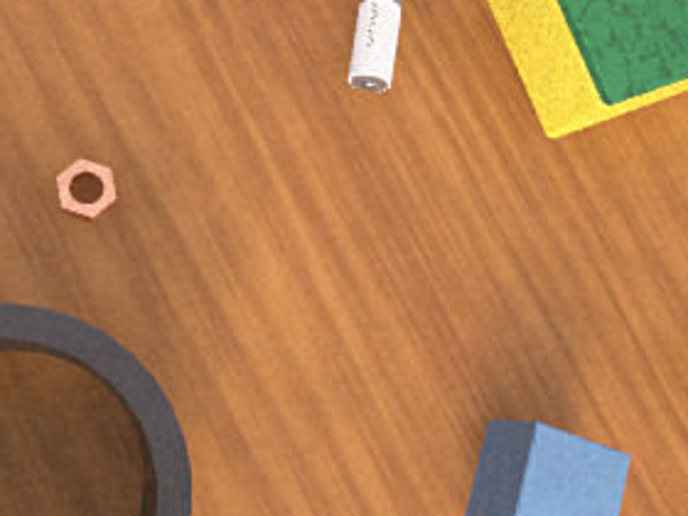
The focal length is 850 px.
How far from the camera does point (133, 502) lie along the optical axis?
24.8cm

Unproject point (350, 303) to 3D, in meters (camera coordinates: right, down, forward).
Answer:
(0.002, 0.015, 0.277)

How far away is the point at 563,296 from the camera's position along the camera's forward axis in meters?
0.301

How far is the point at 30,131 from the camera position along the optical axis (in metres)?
0.256

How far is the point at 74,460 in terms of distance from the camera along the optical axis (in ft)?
0.803

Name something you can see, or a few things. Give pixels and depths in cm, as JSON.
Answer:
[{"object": "block", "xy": [549, 487], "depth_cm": 25.2}, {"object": "nut", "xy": [87, 173], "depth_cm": 25.3}]

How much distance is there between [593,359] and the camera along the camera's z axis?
30.0 centimetres

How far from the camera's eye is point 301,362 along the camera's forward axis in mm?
269

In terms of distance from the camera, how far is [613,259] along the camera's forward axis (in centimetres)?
30.9

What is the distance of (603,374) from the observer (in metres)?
0.300
